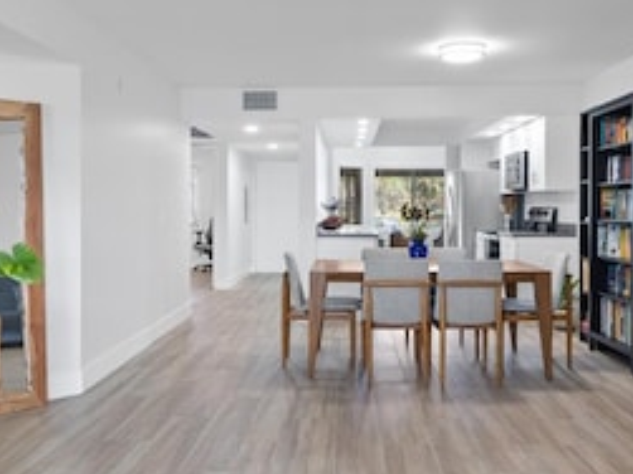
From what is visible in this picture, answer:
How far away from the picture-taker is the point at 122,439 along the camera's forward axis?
366cm

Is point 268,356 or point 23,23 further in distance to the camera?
point 268,356

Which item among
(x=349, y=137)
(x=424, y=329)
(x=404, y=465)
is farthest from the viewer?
(x=349, y=137)

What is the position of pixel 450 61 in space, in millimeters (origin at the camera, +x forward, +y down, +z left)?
(5447, -1496, -1129)

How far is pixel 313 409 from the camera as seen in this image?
4.21m

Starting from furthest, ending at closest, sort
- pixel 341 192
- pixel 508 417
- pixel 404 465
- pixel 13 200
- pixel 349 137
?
pixel 341 192 → pixel 349 137 → pixel 13 200 → pixel 508 417 → pixel 404 465

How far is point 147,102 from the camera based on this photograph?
5813 millimetres

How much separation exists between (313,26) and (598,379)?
329 cm

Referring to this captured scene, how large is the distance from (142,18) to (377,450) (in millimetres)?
3120

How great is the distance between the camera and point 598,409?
4160 mm

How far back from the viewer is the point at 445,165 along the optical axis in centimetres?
1141

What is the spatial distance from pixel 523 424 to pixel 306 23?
9.70 feet

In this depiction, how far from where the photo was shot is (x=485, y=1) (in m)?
4.01

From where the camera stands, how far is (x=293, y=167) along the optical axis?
39.7 feet

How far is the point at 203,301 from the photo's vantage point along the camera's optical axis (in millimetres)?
8834

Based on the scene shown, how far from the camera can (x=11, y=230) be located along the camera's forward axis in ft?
22.3

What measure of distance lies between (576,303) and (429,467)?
130 inches

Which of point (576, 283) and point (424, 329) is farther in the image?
point (576, 283)

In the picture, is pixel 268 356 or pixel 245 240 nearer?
pixel 268 356

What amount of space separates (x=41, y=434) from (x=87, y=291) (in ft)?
3.49

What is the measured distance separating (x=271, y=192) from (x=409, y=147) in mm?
2665

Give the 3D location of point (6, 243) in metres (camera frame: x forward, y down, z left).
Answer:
(6.65, 0.04, 3.13)

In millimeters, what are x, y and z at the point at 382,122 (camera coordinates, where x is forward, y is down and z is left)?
(8037, -1444, -811)
